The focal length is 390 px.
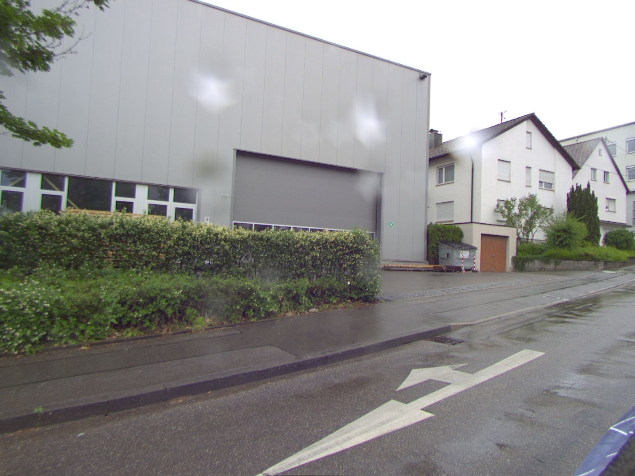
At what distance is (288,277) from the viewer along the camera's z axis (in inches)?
322

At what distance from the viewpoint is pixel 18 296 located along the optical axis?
4926 millimetres

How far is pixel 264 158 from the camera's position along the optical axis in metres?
18.5

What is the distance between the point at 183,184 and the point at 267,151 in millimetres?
4106

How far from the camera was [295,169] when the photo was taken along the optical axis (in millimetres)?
19179

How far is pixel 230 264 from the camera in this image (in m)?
8.14

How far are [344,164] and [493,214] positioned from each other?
12890 mm

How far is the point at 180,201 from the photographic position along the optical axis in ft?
53.7

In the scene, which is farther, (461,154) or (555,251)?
(461,154)

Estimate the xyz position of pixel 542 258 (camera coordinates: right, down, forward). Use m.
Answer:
(12.96, 1.13, 23.09)

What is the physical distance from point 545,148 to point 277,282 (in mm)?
29394

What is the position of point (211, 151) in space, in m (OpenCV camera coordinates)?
(-4.61, -3.60, 16.94)

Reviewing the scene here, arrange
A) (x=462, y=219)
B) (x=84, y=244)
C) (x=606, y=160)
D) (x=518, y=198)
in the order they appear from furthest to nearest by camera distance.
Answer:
(x=606, y=160) > (x=462, y=219) > (x=518, y=198) > (x=84, y=244)

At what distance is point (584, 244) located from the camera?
2441 cm

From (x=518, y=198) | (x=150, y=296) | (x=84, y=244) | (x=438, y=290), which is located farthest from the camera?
(x=518, y=198)

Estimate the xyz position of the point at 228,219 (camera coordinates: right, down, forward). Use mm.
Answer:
(-3925, -772, 17210)

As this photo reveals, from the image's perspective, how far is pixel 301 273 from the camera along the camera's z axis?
8.30 meters

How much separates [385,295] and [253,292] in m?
4.22

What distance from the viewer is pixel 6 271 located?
611 centimetres

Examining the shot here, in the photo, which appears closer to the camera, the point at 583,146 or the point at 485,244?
the point at 485,244

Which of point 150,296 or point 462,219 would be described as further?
point 462,219

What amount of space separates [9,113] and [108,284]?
332 cm

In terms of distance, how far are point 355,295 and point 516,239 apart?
1935 cm
